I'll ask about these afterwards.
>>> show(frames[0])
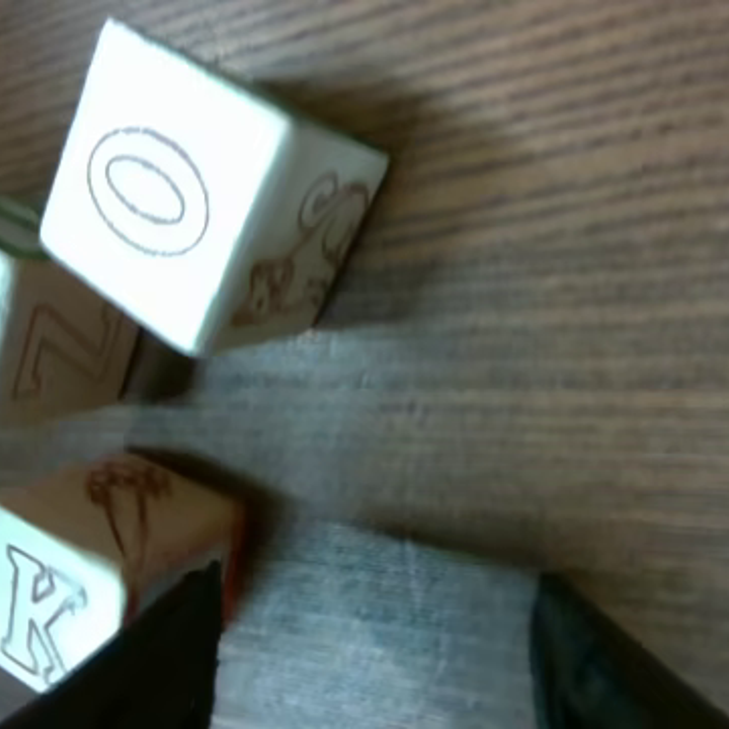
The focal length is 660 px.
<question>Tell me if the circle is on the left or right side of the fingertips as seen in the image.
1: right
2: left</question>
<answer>2</answer>
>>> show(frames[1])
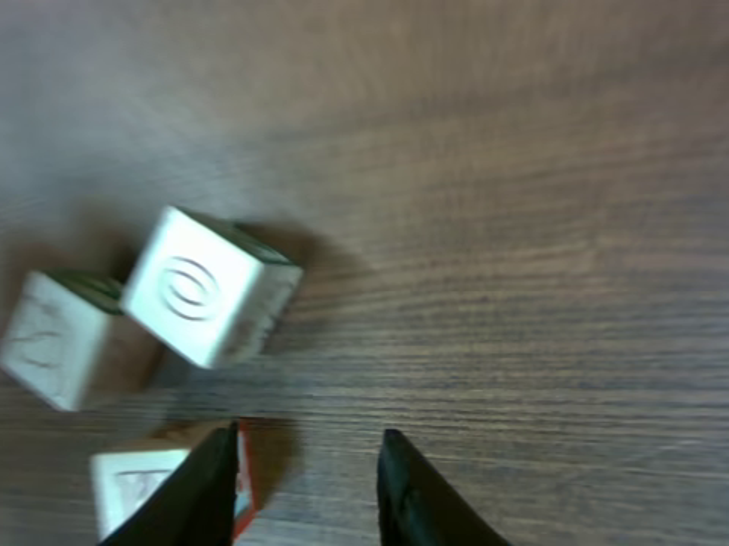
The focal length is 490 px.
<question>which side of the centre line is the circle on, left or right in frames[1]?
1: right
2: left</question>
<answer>2</answer>
